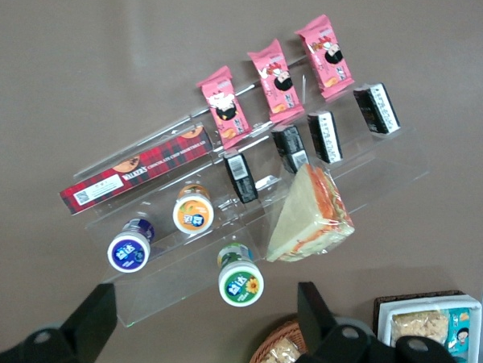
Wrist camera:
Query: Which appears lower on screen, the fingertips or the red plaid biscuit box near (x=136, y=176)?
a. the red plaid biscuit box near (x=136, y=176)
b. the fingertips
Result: b
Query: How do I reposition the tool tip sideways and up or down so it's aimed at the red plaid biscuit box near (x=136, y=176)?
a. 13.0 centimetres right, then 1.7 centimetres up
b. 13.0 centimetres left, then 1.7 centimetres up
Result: b
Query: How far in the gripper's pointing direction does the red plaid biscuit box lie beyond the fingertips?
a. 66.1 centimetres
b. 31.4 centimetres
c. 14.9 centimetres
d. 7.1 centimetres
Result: b
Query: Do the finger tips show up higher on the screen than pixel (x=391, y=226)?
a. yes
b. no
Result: b
